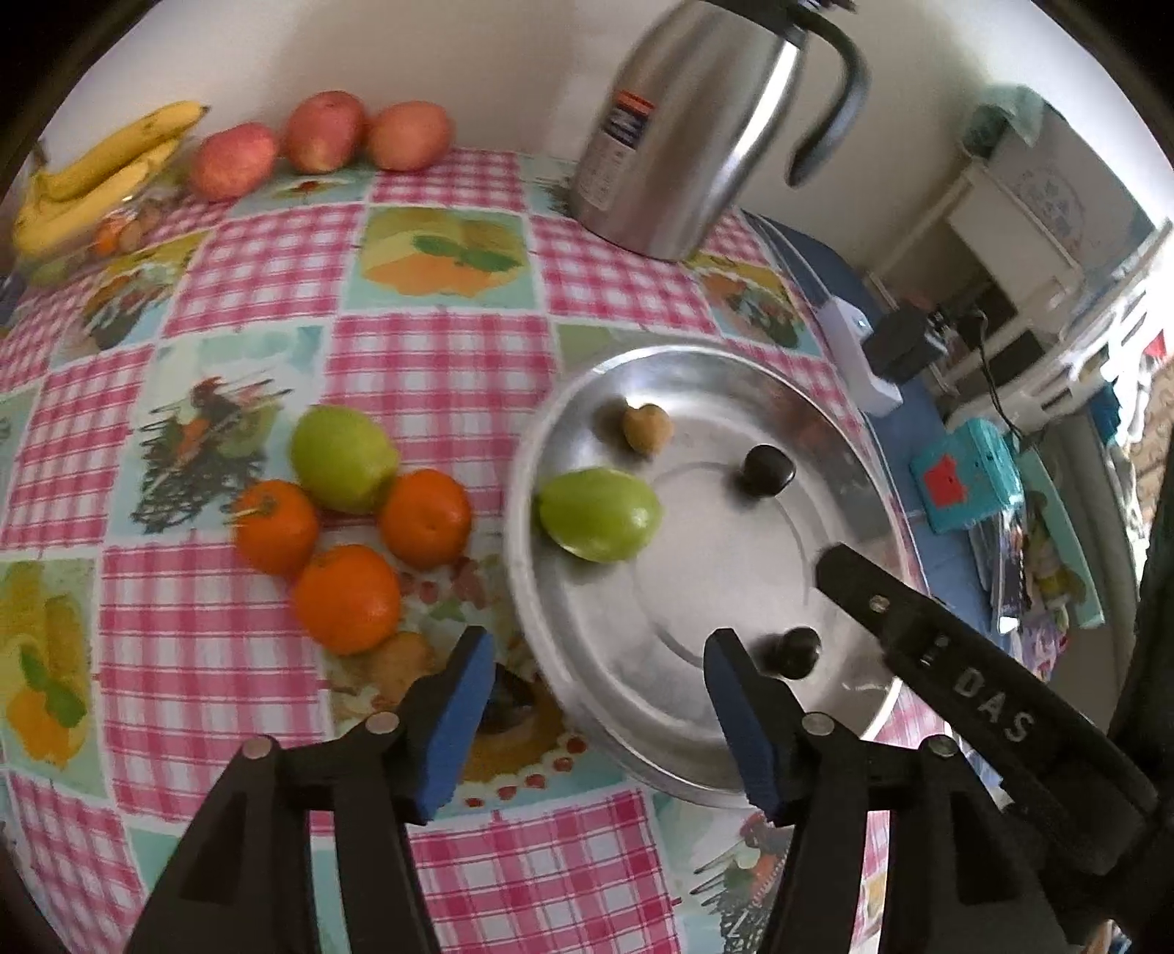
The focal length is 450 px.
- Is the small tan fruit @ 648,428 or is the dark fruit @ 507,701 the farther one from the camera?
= small tan fruit
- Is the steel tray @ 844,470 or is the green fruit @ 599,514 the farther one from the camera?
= steel tray
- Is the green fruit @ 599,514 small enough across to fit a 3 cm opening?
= no
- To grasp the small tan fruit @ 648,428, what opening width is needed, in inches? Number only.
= 1.1
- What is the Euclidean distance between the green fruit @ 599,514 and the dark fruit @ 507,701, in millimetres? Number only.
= 78
